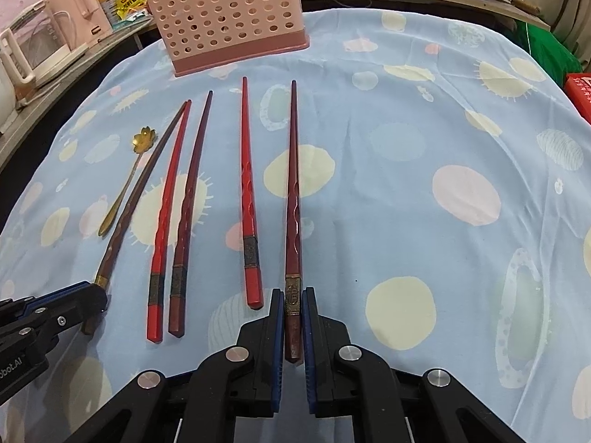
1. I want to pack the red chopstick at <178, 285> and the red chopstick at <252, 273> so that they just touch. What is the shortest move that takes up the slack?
~21 mm
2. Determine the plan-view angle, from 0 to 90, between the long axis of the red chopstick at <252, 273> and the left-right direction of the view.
~85 degrees
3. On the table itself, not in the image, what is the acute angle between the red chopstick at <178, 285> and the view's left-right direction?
~88 degrees
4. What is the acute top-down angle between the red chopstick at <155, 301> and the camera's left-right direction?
~88 degrees
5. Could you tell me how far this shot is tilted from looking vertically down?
~35 degrees
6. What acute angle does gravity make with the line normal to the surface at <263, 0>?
~89 degrees
